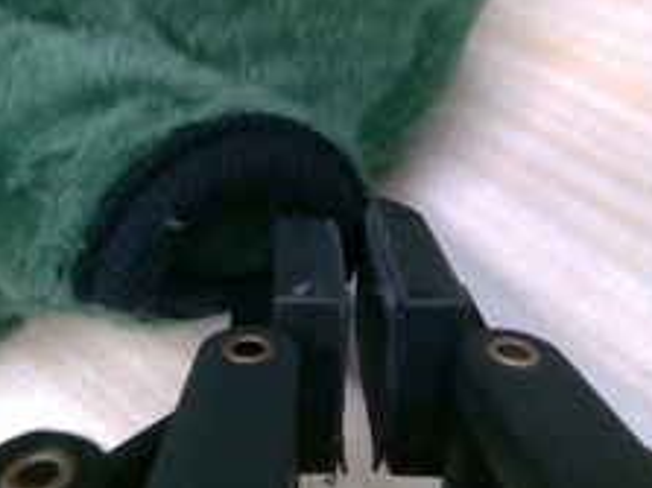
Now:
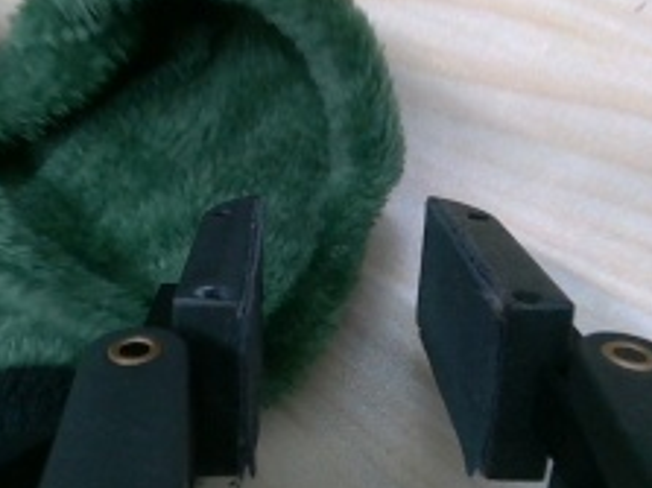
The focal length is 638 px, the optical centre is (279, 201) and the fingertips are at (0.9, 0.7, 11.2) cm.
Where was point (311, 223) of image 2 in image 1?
[401, 42]
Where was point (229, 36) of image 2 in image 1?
out of view
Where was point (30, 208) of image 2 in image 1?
[138, 5]
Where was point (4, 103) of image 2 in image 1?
out of view
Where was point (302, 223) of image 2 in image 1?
[391, 42]
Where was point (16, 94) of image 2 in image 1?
out of view
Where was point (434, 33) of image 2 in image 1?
out of view
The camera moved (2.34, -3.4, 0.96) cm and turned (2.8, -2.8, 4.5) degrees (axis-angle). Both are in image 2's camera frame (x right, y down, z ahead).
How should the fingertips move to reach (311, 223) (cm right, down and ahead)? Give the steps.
Same point in image 1: (401, 42)
Lens distortion: small
With the camera's turn undone = (401, 42) rotated by (-2.8, 2.8, -4.5) degrees = (420, 63)
Shift in y = 63 - 223 = -160 px
Pixels from centre = 63 - 201 = -138 px
Depth = (focal length × move down - pixels from centre × move ahead) / shift = (638 × (-3.4) - (-138) × 0.96) / (-160) = (-2169.2 - (-132.48)) / (-160) = -2036.72 / (-160) = 12.7 cm
Right of the camera = (x - centre x) × depth / focal length = (311 - 279) × 12.7 / 638 = 0.6 cm
Down from the camera = (y - centre y) × depth / focal length = (223 - 201) × 12.7 / 638 = 0.4 cm
Offset = (right, down, depth) - fingertips = (0.6, 0.4, 12.7) - (0.9, 0.7, 11.2) = (-0.3, -0.3, 1.5) cm
Would closing now pinch that exact spot? no
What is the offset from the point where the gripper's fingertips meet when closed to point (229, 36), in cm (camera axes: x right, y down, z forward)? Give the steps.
Same point in image 1: out of view, so can't triangulate
Estimated depth ≈ 14.8 cm
Right of the camera = (x - centre x) × depth / focal length = (229 - 279) × 14.8 / 638 = -1.2 cm
Down from the camera = (y - centre y) × depth / focal length = (36 - 201) × 14.8 / 638 = -3.8 cm
Offset = (right, down, depth) - fingertips = (-1.2, -3.8, 14.8) - (0.9, 0.7, 11.2) = (-2.1, -4.5, 3.6) cm
Would closing now pinch that exact spot? no
